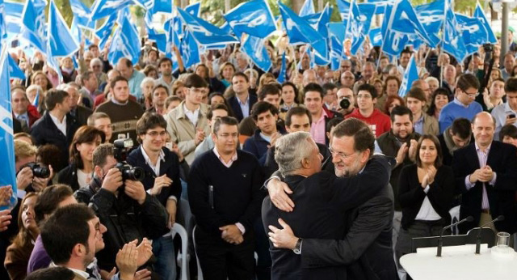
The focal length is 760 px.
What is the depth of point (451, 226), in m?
4.48
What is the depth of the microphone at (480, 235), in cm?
452.0
